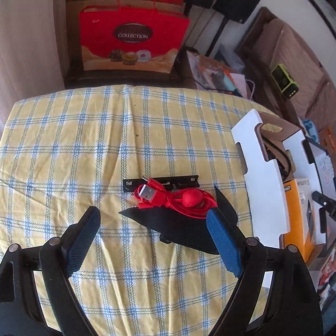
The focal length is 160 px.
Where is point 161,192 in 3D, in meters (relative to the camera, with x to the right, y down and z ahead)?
(-0.006, 0.023, 0.152)

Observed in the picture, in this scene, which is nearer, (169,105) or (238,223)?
(238,223)

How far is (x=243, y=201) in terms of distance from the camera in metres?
0.209

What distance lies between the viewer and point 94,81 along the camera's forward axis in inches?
17.24

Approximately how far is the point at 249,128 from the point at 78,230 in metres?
0.233

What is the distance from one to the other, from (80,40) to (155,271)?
1.895 feet

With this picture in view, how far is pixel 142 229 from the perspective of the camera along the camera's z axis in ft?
0.516

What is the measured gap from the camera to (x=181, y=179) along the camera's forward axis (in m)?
0.186

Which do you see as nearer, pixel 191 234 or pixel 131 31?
pixel 191 234

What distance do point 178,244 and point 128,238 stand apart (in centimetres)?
5.3

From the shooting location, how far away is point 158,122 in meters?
0.212

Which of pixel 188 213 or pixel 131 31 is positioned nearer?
pixel 188 213

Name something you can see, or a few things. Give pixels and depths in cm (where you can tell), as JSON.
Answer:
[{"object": "flat black bracket", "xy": [180, 181], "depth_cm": 18.5}, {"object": "coiled red USB cable", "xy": [172, 199]}, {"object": "black pouch", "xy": [185, 230], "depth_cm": 15.4}]

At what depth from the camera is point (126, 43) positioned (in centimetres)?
37.7

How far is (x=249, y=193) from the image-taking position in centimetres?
21.1

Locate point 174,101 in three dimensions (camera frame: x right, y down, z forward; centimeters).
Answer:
(1.1, -10.3, 23.3)

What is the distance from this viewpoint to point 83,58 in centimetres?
38.0

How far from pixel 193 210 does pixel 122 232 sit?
0.077 meters
